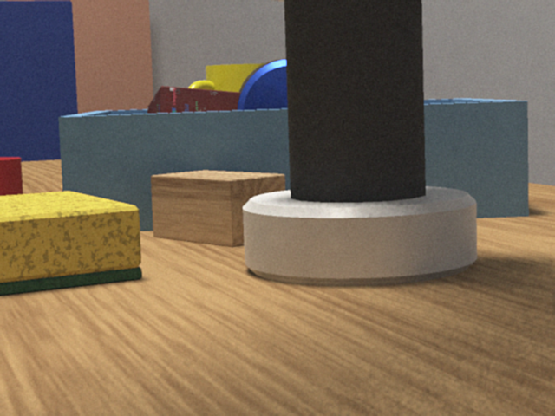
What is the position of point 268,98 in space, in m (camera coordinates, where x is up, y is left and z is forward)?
(0.075, 0.006, 0.757)

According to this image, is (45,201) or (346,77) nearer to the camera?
(346,77)

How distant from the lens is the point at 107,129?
701mm

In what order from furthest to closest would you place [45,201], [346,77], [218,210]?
[218,210] → [45,201] → [346,77]

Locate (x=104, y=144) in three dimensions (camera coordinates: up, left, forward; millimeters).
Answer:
(41, 110, 702)

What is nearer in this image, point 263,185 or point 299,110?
point 299,110

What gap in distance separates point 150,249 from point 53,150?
1.960 metres

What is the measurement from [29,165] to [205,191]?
0.828 m

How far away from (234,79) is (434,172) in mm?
406

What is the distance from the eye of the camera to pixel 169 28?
15.084 feet

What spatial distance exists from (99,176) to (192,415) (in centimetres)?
41.8

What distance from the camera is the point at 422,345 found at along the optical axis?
14.78 inches

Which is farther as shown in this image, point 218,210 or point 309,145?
point 218,210

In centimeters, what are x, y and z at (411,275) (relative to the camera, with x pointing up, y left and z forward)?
(-3.0, -5.9, 49.0)

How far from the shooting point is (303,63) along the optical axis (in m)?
0.512

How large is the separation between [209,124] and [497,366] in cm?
39.0

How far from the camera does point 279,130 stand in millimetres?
706

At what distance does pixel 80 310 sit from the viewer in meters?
0.456

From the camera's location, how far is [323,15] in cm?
50.2

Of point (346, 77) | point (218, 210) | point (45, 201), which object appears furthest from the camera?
point (218, 210)

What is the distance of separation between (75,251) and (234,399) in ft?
0.688

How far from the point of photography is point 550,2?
11.888 feet

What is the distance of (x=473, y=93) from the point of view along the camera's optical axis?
3.819m
